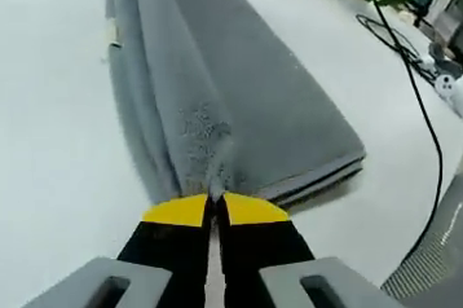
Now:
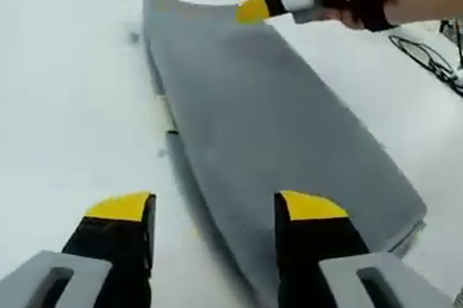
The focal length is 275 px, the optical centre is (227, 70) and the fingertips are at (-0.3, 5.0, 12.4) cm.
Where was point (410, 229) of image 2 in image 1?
[344, 166]
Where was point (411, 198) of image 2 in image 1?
[352, 141]
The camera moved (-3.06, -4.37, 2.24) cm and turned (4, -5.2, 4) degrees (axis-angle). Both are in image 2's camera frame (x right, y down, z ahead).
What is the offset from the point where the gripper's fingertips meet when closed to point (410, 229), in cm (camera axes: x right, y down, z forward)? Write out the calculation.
Same point in image 1: (344, 166)
Lens distortion: too large to triangulate
Estimated depth: about 15.2 cm
Right of the camera: about 14.3 cm
Down from the camera: about 12.5 cm
Offset = (right, down, depth) - fingertips = (14.3, 12.5, 15.2) - (-0.3, 5.0, 12.4) = (14.6, 7.5, 2.8) cm
Between the fingers? no
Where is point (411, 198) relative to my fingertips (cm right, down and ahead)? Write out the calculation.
Same point in image 1: (352, 141)
Lens distortion: too large to triangulate
Estimated depth: about 18.0 cm
Right of the camera: about 16.1 cm
Down from the camera: about 11.2 cm
Offset = (right, down, depth) - fingertips = (16.1, 11.2, 18.0) - (-0.3, 5.0, 12.4) = (16.4, 6.2, 5.6) cm
Between the fingers? no
